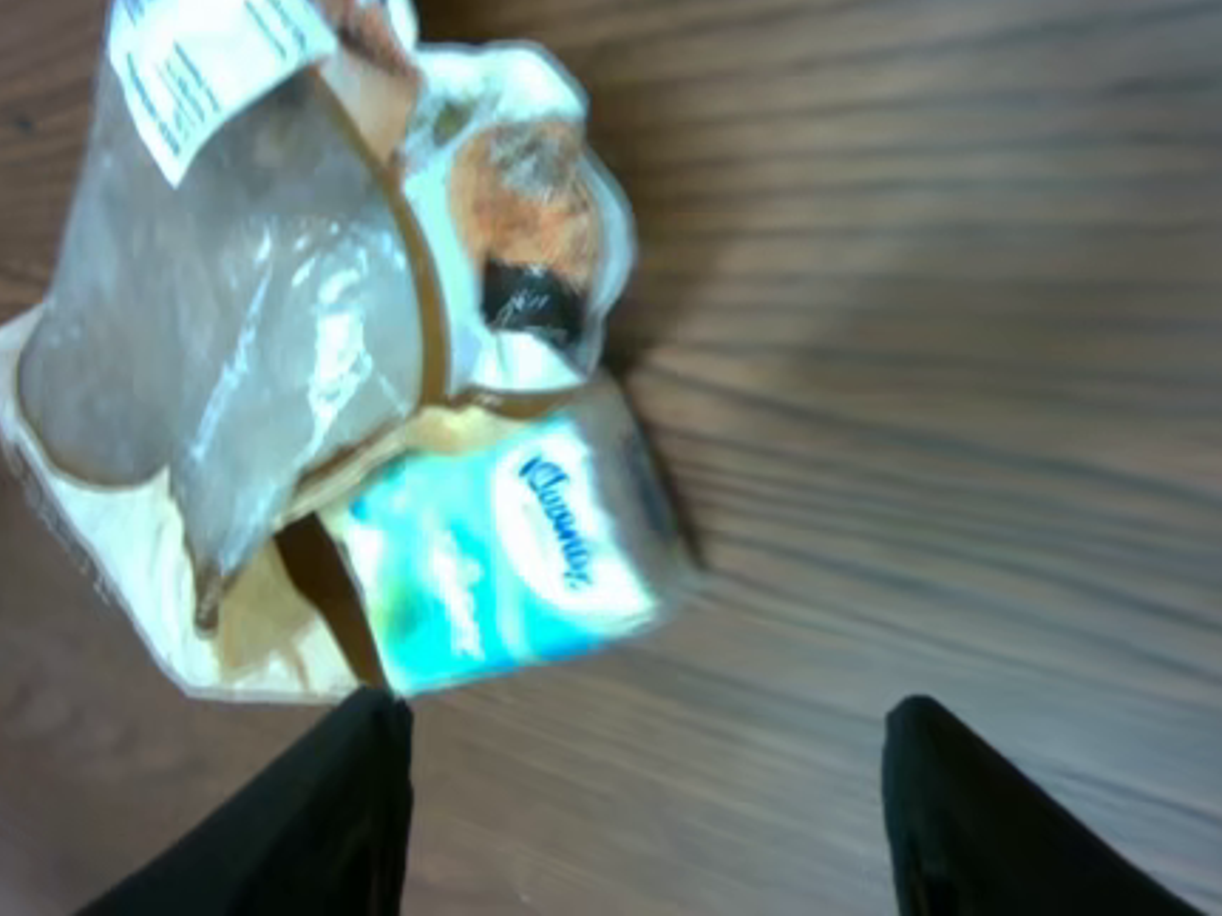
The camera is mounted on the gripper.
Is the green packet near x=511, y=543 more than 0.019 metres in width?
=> Yes.
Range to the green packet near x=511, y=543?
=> About 183 millimetres.
